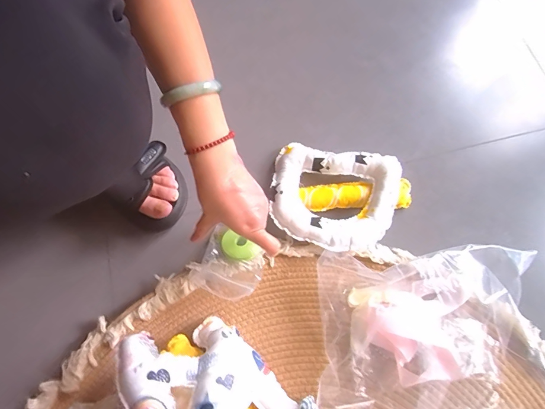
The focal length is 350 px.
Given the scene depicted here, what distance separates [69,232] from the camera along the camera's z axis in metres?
0.542

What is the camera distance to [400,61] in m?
0.678

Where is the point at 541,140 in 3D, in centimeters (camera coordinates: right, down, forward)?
(46.9, -11.1, 61.3)

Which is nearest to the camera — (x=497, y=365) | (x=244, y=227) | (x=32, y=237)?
(x=244, y=227)

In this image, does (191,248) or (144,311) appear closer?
(144,311)

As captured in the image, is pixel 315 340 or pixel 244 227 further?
pixel 315 340

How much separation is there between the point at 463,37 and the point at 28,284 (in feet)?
3.110

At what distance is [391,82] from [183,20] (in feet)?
1.472

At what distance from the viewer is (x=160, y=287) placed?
0.497m

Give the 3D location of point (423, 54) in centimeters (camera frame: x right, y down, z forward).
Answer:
(29.3, -29.0, 67.9)

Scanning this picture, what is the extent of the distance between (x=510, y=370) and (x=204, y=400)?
409 millimetres

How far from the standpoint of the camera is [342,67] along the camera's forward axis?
714 mm

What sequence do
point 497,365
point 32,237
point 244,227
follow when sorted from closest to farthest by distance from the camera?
point 244,227 < point 497,365 < point 32,237

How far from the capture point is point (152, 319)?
0.488m

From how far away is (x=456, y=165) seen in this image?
1.948 ft

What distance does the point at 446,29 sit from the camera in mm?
709

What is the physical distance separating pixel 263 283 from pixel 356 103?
0.379 m

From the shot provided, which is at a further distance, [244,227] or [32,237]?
[32,237]

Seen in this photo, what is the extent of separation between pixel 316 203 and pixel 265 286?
5.80 inches

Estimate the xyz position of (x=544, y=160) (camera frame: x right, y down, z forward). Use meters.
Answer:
(0.469, -0.076, 0.605)

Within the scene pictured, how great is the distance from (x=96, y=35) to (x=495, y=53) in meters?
0.841

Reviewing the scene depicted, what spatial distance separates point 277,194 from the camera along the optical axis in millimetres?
526

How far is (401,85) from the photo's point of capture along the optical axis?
2.191 feet
